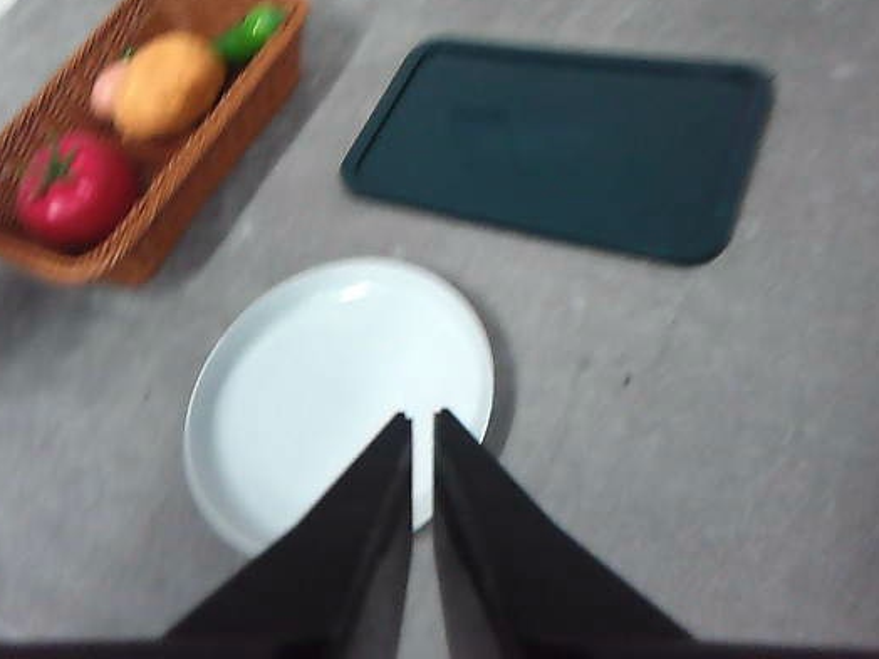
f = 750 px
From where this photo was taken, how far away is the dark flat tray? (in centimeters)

50.6 cm

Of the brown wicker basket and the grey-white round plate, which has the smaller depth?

the grey-white round plate

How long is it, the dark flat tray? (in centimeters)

26.9 cm

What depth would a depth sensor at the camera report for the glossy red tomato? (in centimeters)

53.3 cm

